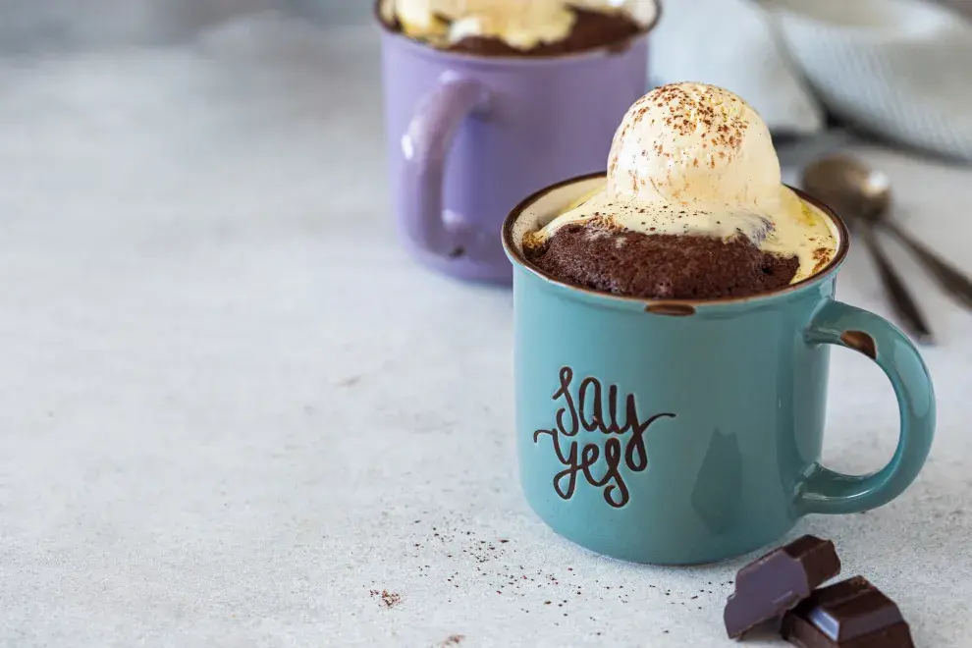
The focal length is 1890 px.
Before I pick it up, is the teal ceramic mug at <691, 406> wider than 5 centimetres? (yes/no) yes
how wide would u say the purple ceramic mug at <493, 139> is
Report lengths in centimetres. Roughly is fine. approximately 8 centimetres
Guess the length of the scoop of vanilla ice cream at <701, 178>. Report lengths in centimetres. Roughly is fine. approximately 6 centimetres
